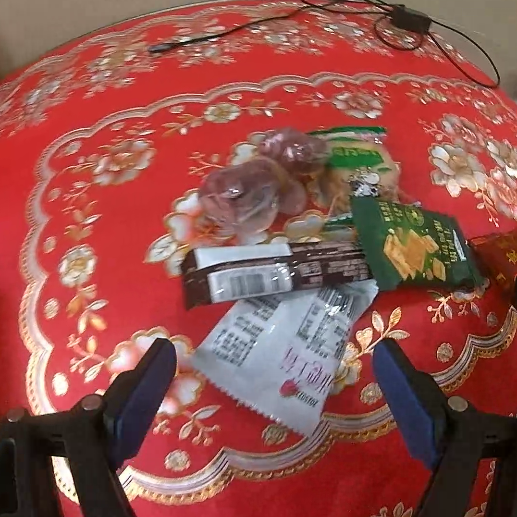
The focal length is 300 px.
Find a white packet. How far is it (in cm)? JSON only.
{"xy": [276, 350], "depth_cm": 12.0}
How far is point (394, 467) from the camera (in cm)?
11.5
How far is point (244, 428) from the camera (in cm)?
12.1
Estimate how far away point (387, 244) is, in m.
0.136
